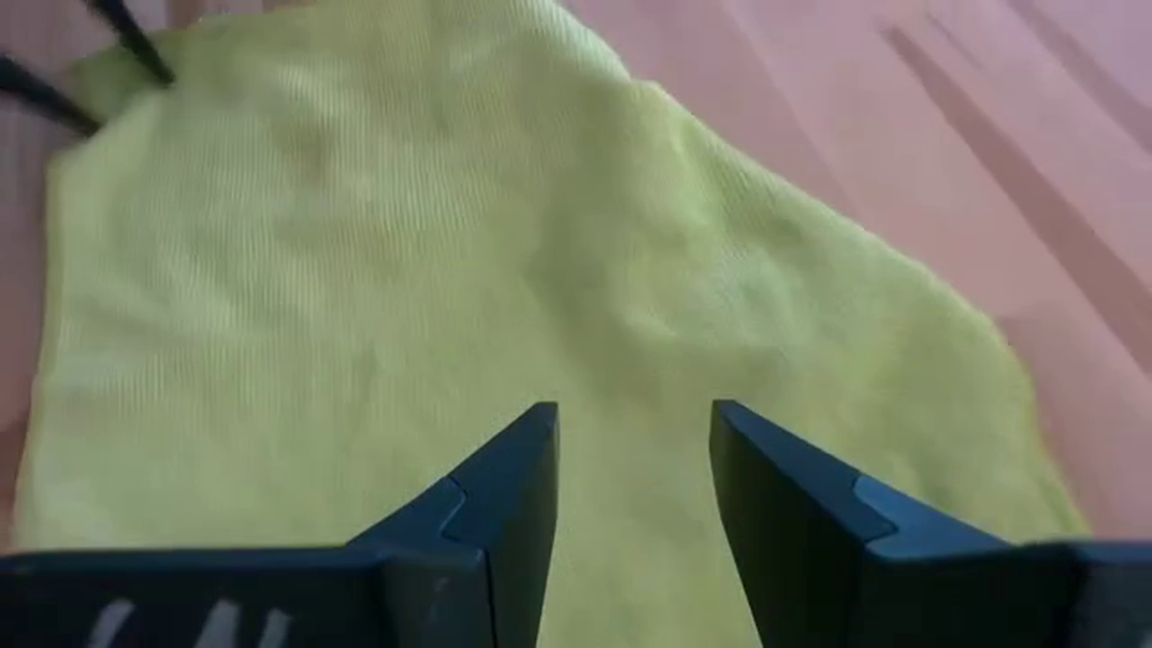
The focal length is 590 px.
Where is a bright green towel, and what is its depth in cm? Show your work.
Pixel: (405, 233)
Endpoints: (50, 273), (1023, 371)
Apparent span = √((1023 − 50)² + (371 − 273)²) = 978 px
Physical span ≈ 30.8 cm
Distance from the camera = focal length × physical span / apparent span = 590 × 30.8 / 978 = 18.6 cm
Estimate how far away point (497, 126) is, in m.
0.196
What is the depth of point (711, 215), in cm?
17.3
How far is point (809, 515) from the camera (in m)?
0.069
